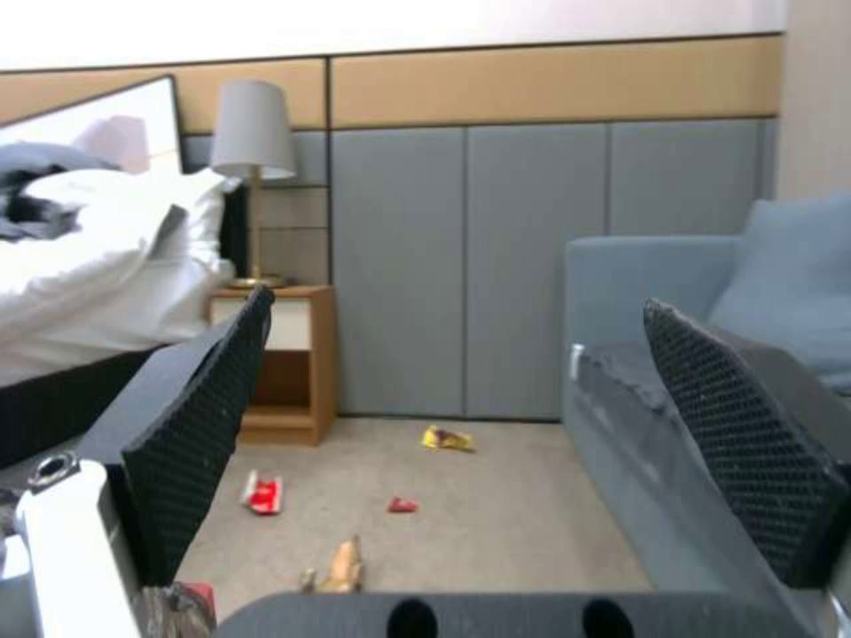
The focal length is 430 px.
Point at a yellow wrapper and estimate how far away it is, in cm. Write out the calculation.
Position in the image: (435, 437)
Endpoints: (423, 434), (473, 446)
Apparent size = sqrt((473 - 423)**2 + (446 - 434)**2) = 51 px
True size ~ 18.0 cm
Depth = focal length * true size / apparent size = 430 * 18.0 / 51 = 151.8 cm
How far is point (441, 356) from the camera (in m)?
1.716
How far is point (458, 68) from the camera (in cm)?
160.2
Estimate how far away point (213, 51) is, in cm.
172.0
